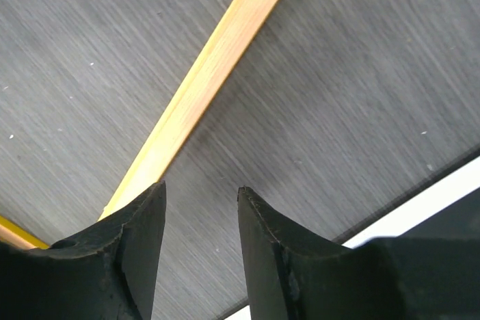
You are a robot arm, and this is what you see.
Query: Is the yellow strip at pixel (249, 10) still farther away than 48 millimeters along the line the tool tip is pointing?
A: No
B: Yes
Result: B
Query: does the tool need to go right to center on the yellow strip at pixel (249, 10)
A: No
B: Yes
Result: B
